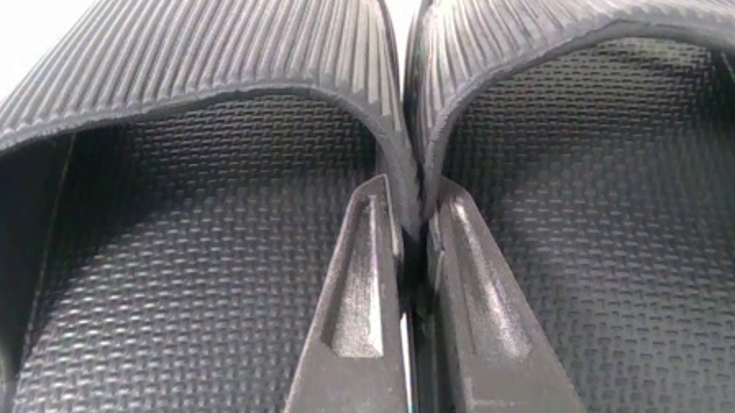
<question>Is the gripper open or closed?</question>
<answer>Nearly closed</answer>
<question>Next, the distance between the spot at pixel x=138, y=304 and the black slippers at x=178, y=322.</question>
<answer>1.1 cm</answer>
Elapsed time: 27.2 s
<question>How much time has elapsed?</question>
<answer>27.2 s</answer>
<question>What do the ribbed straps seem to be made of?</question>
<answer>They seem to be made of rubber or soft plastic.</answer>
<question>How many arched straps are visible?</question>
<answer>There are two arched straps.</answer>
